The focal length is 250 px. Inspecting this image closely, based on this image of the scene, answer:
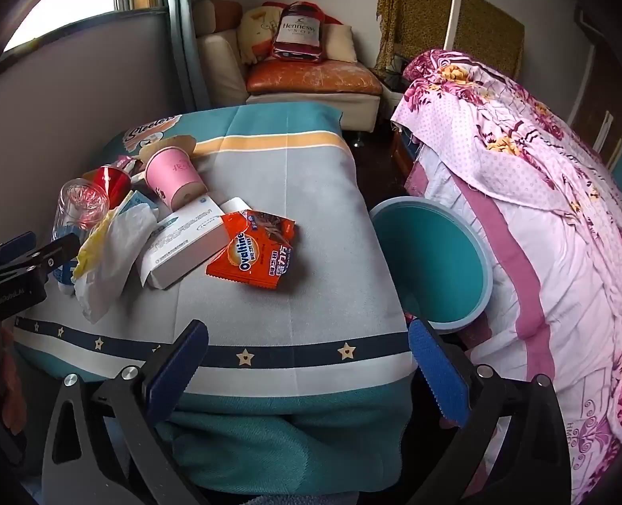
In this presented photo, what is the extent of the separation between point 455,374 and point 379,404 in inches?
5.83

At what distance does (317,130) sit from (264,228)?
28.3cm

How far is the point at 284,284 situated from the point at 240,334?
6.6 centimetres

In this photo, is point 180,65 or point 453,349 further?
point 180,65

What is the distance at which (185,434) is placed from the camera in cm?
15.4

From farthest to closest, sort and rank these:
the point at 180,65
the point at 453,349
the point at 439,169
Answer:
the point at 180,65
the point at 439,169
the point at 453,349

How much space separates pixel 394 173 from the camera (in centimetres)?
115.1

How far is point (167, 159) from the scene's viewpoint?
0.844ft

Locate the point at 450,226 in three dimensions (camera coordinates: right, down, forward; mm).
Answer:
(256, -47, 394)

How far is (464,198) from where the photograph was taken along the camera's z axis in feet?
1.51

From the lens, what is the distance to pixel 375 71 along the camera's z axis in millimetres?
1260

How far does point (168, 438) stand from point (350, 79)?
1285 mm

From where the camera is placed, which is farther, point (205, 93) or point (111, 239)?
point (205, 93)

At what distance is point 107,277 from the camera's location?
0.18m

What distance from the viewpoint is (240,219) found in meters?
0.24

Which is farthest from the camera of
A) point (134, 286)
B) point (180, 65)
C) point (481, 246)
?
point (180, 65)

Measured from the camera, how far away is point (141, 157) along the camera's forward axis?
0.943 feet

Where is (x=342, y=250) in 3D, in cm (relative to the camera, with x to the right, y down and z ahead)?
(3.4, -0.2, 26.4)

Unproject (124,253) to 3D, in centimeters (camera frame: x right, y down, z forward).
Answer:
(-19.6, 0.1, 20.2)

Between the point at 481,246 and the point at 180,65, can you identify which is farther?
the point at 180,65

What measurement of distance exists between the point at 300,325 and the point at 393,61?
5.784ft

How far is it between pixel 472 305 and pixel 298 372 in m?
0.30

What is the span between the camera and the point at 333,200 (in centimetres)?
30.7
